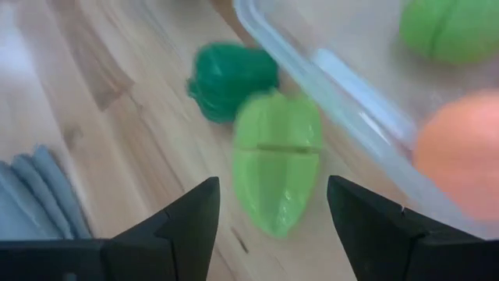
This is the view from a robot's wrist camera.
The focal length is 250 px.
the light green fruit seen at (277, 140) depth value = 13.5 cm.
length estimate for the light green fruit seen at (277, 140) = 7.5 cm.
the light green fruit seen at (277, 140) grip opening = 4.6 cm.
